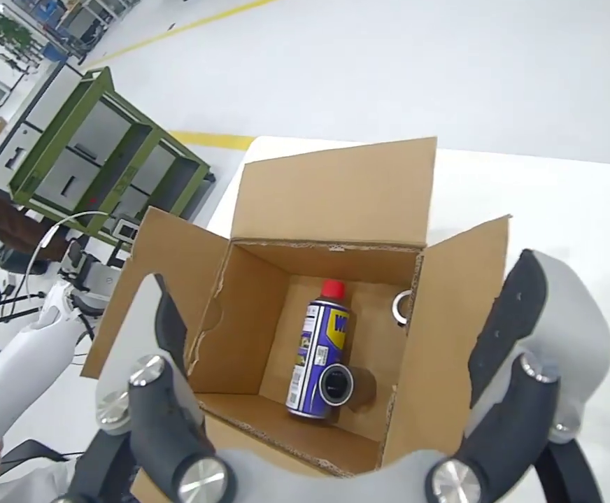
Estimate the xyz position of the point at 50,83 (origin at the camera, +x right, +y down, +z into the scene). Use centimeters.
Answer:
(-124.8, -81.7, 169.6)

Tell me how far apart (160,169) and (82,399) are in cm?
136.9

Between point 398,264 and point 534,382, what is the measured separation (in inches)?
13.28

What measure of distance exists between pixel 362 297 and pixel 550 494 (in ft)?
1.51

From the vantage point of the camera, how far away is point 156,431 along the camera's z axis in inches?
2.79

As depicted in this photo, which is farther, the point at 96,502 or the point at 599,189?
the point at 599,189

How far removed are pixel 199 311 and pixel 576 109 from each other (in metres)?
1.38

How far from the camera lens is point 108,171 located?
1.87m

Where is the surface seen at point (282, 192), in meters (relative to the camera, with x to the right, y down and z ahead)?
(-0.035, -0.082, 0.481)

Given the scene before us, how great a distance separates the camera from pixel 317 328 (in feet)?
1.54

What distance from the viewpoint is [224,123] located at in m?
2.48

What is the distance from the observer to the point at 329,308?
0.48 meters

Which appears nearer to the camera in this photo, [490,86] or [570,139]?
[570,139]

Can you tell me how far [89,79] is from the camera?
64.72 inches

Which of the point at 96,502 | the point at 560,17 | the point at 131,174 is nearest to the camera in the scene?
the point at 96,502

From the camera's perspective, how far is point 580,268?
0.36m

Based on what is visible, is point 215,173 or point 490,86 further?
point 215,173

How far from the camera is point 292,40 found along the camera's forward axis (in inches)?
95.03

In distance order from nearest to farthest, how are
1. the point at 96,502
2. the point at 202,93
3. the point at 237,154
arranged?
1. the point at 96,502
2. the point at 237,154
3. the point at 202,93

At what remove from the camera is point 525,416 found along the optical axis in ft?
0.19

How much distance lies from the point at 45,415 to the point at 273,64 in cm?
269.0

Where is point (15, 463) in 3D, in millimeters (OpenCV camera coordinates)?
(-755, 550, 873)

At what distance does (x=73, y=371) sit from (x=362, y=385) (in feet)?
7.46
